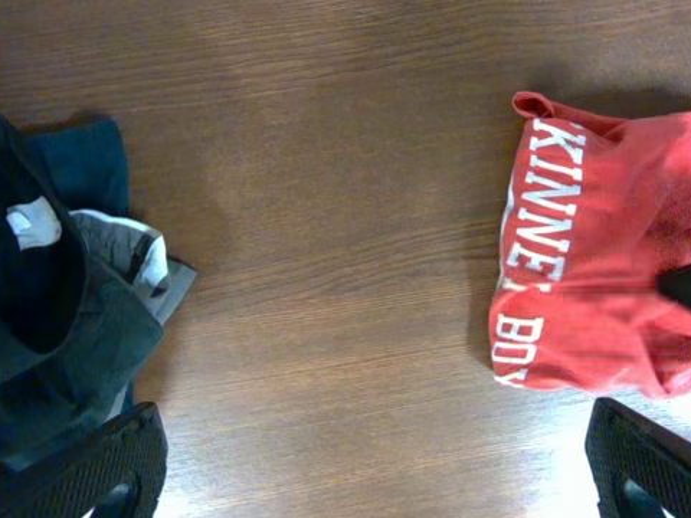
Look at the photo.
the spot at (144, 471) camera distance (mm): 90
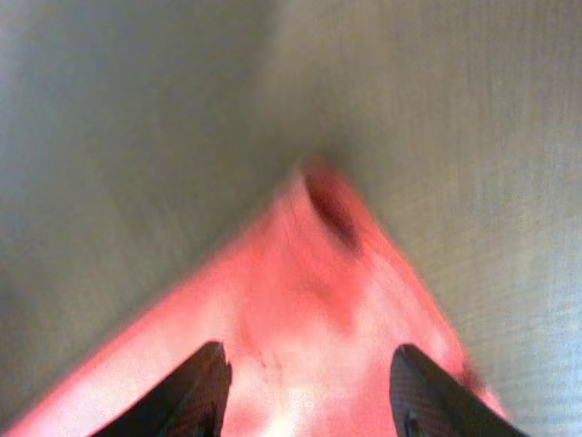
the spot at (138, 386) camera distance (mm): 203
